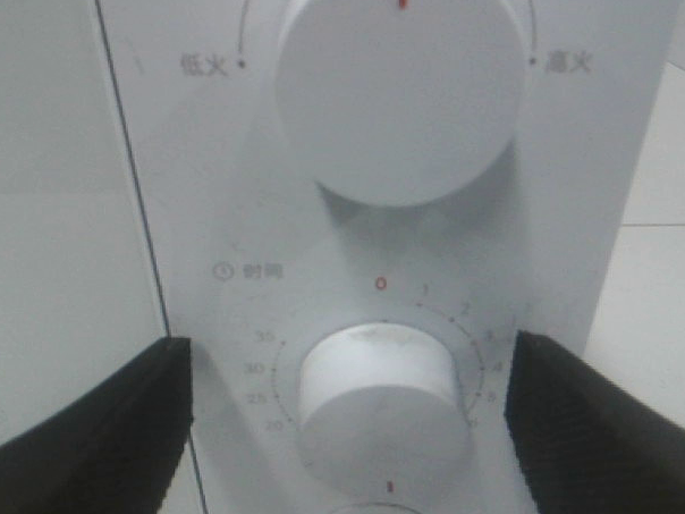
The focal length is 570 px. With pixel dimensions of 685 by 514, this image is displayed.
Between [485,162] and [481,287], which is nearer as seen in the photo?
[485,162]

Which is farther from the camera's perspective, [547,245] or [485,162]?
[547,245]

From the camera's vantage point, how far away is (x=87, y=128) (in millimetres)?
101

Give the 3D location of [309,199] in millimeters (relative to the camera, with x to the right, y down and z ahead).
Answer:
(-6, -11, 107)

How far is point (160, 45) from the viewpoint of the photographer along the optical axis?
0.093m

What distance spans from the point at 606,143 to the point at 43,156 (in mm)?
102

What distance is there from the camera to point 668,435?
80mm

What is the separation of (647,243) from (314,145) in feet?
1.218

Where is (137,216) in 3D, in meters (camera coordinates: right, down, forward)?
(-0.040, -0.008, 0.110)

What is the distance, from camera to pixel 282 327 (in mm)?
125

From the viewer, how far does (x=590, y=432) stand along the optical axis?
8.8 cm

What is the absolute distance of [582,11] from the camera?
89mm

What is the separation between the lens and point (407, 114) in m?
0.082

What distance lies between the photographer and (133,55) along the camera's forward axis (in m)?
0.093

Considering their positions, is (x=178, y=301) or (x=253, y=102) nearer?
(x=253, y=102)

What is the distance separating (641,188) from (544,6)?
420mm

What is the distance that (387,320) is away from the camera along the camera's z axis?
0.124 m

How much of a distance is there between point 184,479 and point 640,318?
0.271 metres

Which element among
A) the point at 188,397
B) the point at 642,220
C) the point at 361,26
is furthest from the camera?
the point at 642,220

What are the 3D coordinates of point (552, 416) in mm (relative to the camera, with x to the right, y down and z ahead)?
(37, 28, 100)

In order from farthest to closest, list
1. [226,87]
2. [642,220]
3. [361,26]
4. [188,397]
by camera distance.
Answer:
[642,220] → [188,397] → [226,87] → [361,26]

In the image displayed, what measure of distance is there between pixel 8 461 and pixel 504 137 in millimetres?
80
